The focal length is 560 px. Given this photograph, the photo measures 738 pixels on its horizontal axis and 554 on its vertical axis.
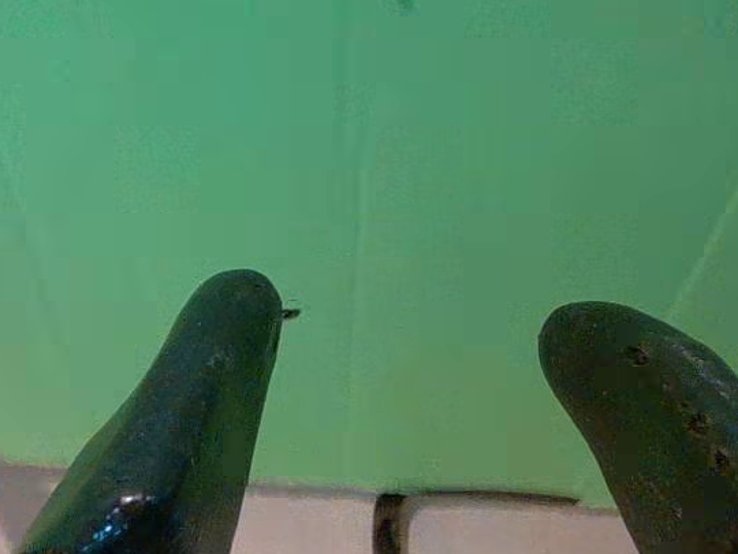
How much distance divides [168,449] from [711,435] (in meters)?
0.060

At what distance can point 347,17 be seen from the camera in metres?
0.161

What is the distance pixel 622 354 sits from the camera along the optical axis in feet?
0.254

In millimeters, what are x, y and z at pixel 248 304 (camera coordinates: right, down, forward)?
(-19, 4, 89)

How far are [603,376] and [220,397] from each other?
0.179 ft

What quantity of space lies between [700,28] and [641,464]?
13.9 cm

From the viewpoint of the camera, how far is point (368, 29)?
162 mm

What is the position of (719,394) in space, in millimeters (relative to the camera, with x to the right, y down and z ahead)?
(42, 14, 65)

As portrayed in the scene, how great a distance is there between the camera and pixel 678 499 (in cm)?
6.7

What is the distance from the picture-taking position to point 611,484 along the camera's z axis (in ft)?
0.273

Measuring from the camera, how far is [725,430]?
2.42 inches

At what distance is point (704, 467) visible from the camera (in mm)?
62

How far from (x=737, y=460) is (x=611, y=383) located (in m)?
0.022

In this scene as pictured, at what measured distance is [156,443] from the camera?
2.32 inches

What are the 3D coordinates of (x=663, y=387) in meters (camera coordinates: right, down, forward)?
(0.037, 0.014, 0.069)

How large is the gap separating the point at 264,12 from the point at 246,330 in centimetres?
11.6

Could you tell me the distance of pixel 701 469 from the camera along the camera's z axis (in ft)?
0.206

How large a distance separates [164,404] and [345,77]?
0.133m
